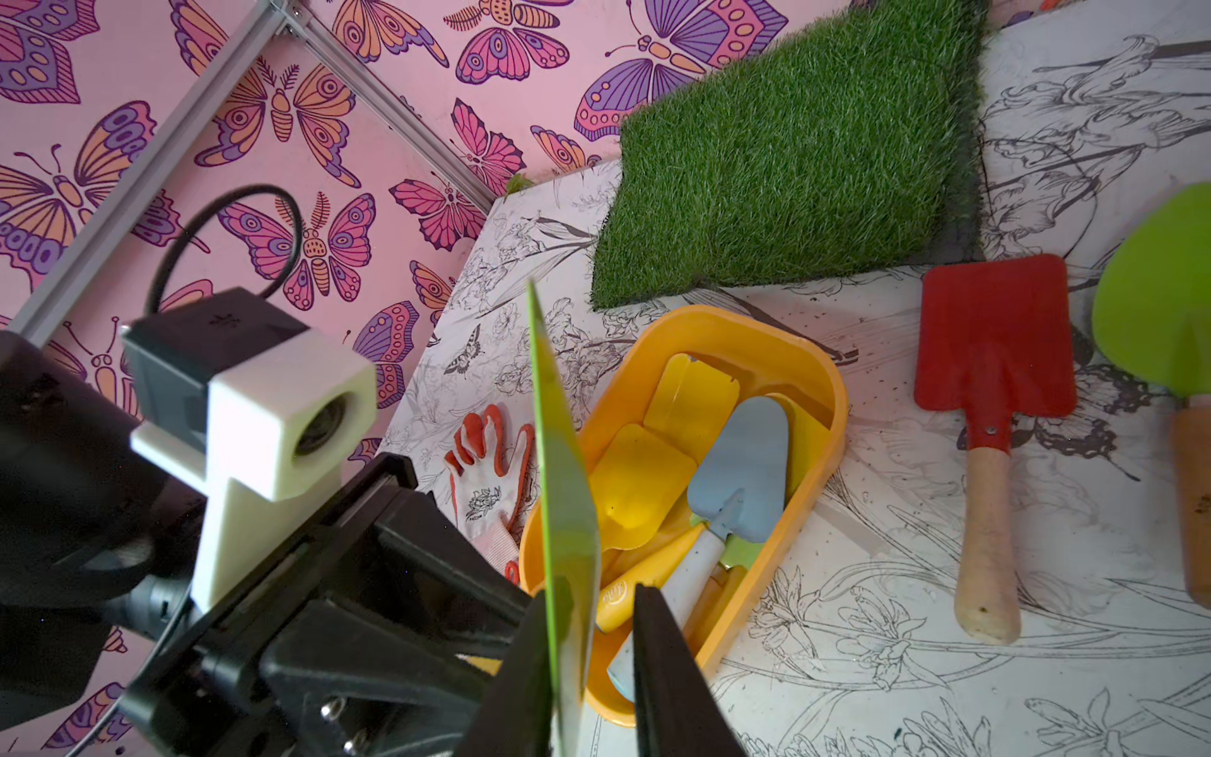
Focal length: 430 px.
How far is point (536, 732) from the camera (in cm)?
6.2
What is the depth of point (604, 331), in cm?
47.4
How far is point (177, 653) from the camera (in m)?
0.12
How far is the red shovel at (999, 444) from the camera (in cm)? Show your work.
Physical size ≈ 19.6 cm
Endpoints: (984, 262), (1016, 639)
Size in pixels = √((1016 - 984)² + (639 - 262)²) = 378 px
Distance from the camera = focal length × physical size / size in pixels = 430 × 19.6 / 378 = 22.3 cm
